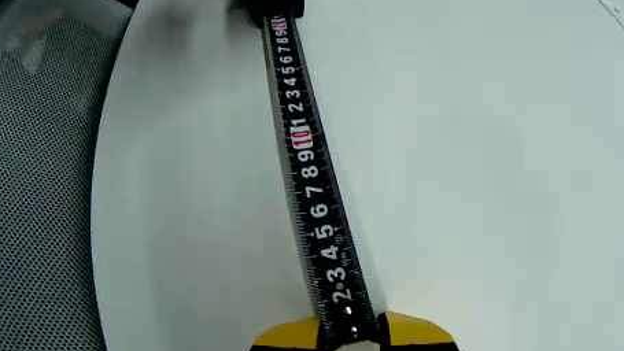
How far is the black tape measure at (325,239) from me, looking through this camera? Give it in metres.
0.124 m
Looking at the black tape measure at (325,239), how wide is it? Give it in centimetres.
2.3 cm
